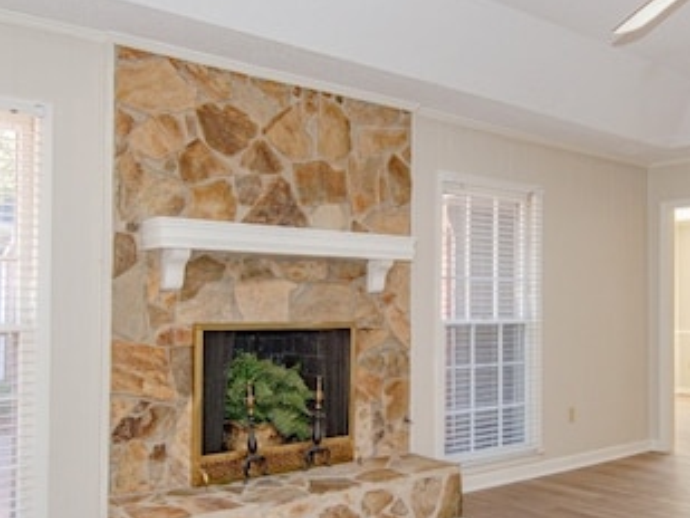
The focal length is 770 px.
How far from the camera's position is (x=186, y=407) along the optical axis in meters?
3.94

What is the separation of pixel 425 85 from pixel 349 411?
1.96 m

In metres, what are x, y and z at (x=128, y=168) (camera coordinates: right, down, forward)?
(-1.02, -0.43, 3.82)

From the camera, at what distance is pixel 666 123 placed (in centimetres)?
563

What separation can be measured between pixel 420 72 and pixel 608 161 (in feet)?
8.57

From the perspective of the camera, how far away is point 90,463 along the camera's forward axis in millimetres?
3681

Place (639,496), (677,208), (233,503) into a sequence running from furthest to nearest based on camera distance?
(677,208), (639,496), (233,503)

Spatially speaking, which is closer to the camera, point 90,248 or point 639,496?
point 90,248

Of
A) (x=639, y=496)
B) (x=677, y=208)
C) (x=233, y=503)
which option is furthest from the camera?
(x=677, y=208)

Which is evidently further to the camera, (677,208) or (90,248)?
(677,208)

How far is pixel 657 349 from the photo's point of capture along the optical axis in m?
6.43

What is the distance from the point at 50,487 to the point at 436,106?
307cm

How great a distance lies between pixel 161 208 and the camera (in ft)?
12.8

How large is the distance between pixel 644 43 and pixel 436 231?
1771mm

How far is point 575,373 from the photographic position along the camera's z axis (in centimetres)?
584

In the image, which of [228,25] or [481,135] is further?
[481,135]

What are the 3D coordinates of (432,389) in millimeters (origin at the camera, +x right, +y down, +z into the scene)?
(577, 858, 4972)

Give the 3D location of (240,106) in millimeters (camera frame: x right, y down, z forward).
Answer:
(-545, -808, 4192)

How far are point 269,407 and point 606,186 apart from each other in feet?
11.5

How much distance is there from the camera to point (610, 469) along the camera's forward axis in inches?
223

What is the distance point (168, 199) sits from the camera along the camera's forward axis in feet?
12.9

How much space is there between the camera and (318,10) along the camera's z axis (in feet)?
12.5

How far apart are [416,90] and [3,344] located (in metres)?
2.56
